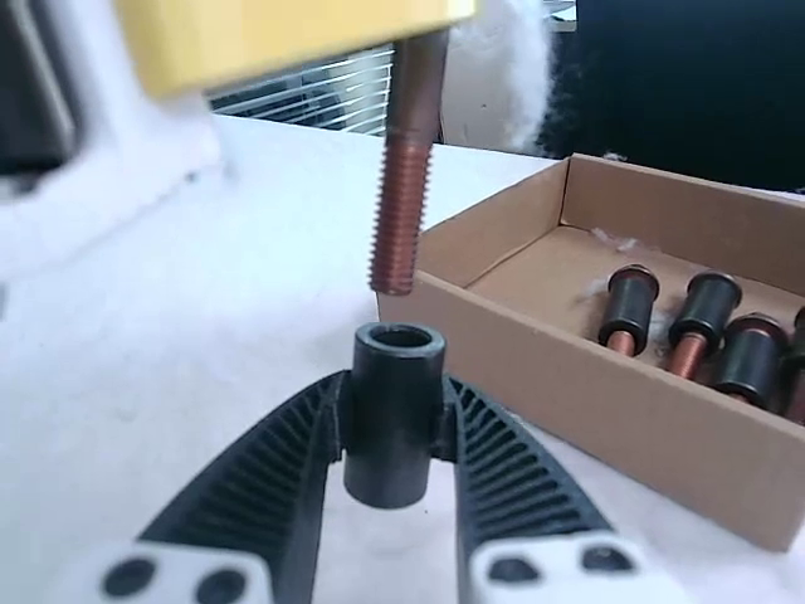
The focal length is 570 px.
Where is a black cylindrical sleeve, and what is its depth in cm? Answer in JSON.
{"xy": [396, 439], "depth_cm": 12.3}
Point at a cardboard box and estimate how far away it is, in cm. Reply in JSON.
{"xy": [566, 365], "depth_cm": 17.5}
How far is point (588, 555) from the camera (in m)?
0.078
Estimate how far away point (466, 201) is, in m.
0.360
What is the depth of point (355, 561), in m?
0.156
